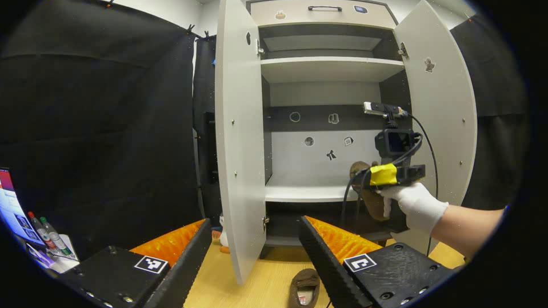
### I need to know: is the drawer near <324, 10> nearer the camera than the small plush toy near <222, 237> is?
Yes

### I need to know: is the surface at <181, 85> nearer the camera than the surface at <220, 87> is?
No

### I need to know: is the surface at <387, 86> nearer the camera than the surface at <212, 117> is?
Yes

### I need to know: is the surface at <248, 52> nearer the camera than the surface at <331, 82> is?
Yes

